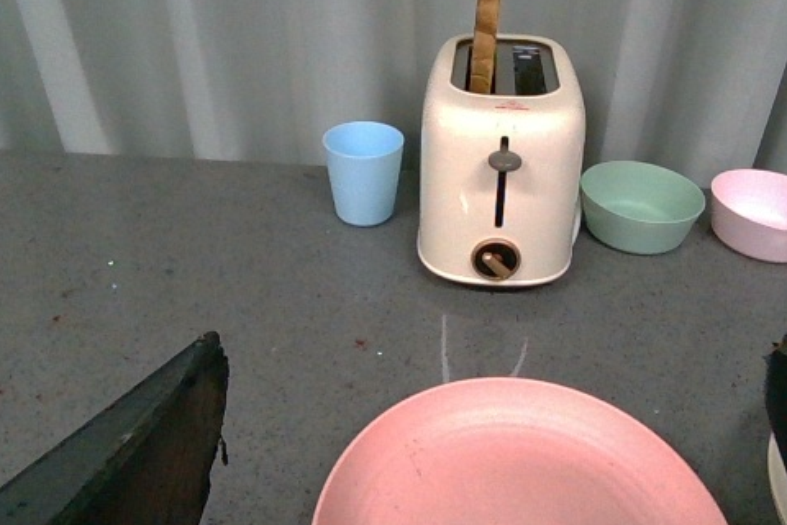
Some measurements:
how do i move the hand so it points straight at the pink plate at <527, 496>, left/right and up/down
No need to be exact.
right by 5 centimetres, down by 27 centimetres
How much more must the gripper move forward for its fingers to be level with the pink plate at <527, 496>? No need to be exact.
18 centimetres
